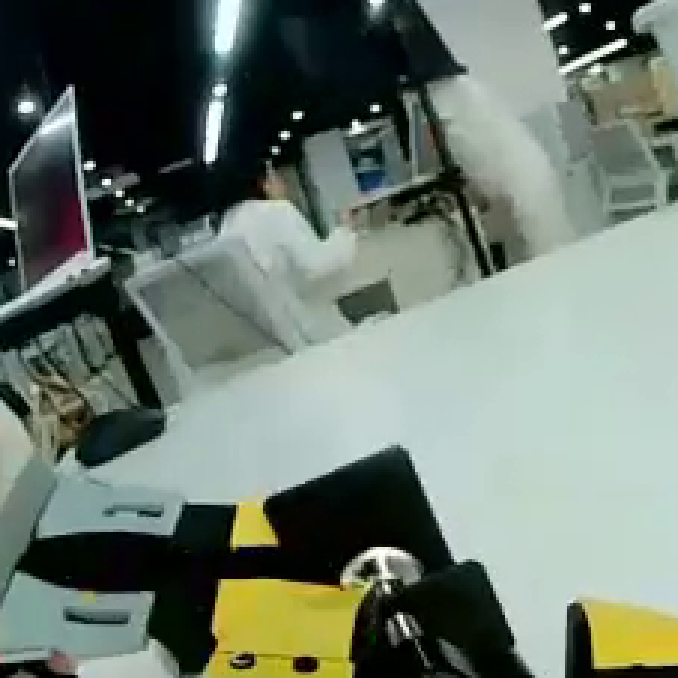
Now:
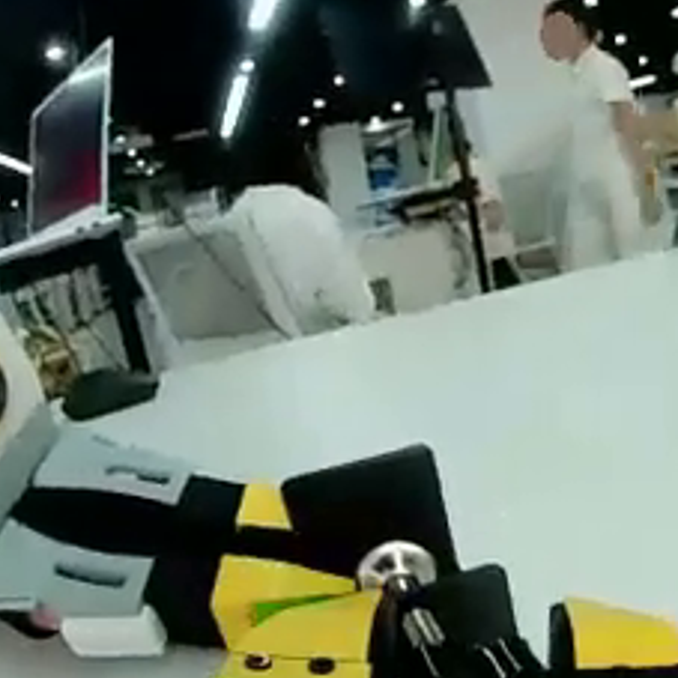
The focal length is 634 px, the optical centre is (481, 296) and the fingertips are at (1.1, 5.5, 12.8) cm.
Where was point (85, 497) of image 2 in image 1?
[85, 541]
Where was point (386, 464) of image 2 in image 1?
[363, 470]
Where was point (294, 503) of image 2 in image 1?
[277, 519]
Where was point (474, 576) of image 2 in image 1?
[454, 573]
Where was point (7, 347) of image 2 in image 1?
out of view
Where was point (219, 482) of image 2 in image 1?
[212, 507]
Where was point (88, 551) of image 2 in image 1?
[92, 593]
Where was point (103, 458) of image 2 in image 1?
[99, 500]
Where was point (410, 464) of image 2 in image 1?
[387, 467]
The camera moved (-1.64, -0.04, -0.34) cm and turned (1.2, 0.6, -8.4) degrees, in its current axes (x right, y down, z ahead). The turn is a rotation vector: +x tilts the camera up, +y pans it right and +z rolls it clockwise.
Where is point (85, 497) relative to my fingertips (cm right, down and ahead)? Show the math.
Match in image 1: (85, 541)
Lens distortion: too large to triangulate
Depth ≈ 17.7 cm
Right of the camera ≈ -13.5 cm
Down from the camera ≈ 6.8 cm
Offset = (right, down, depth) − fingertips = (-13.5, 6.8, 17.7) − (1.1, 5.5, 12.8) = (-14.6, 1.3, 4.9) cm
Between the fingers? no
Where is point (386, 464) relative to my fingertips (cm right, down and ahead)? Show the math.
Match in image 1: (363, 470)
Lens distortion: small
With the camera's turn undone = (363, 470) rotated by (-1.2, -0.6, 8.4) degrees = (330, 465)
Parallax in x = 330 − 386 = -56 px
Pixels from centre = 330 − 481 = -151 px
Depth = (focal length × move right − pixels from centre × move ahead) ÷ parallax = (634 × (-1.64) − (-151) × (-0.34)) ÷ (-56) = (-1039.76 − 51.34) ÷ (-56) = -1091.1 ÷ (-56) = 19.5 cm
Right of the camera ≈ -3.0 cm
Down from the camera ≈ 5.3 cm
Offset = (right, down, depth) − fingertips = (-3.0, 5.3, 19.5) − (1.1, 5.5, 12.8) = (-4.1, -0.2, 6.7) cm
Between the fingers? no
